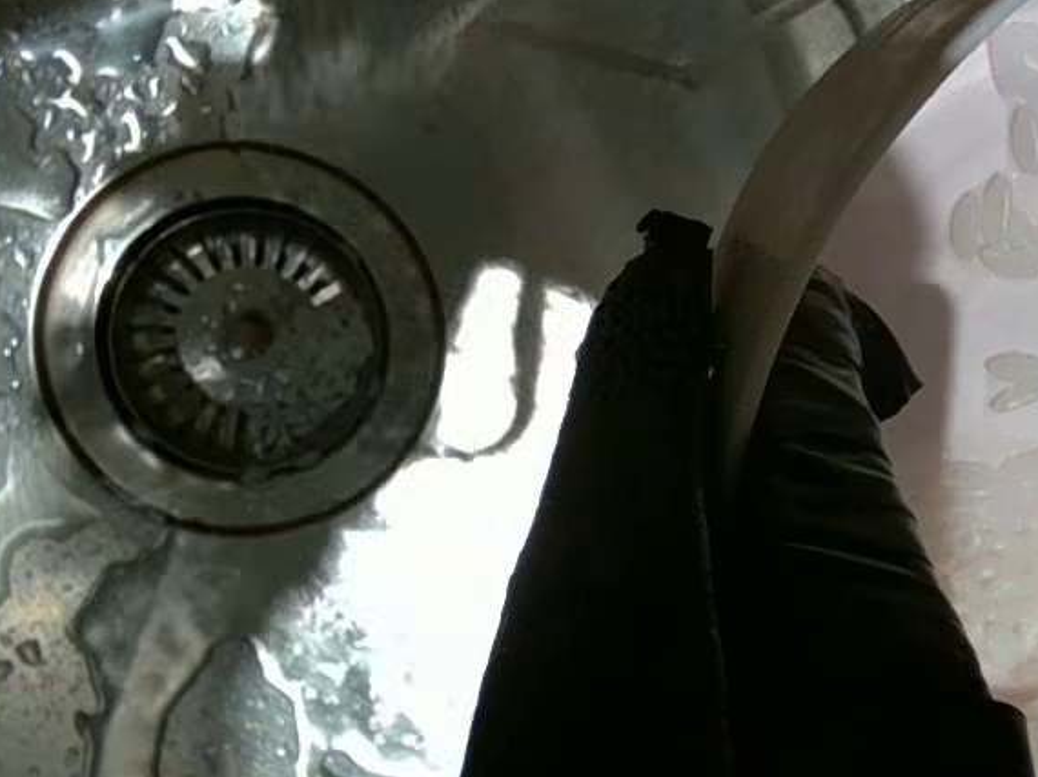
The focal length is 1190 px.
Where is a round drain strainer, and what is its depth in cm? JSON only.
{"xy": [237, 322], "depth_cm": 34.2}
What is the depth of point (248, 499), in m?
0.35
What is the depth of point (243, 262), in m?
0.34
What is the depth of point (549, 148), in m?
0.35
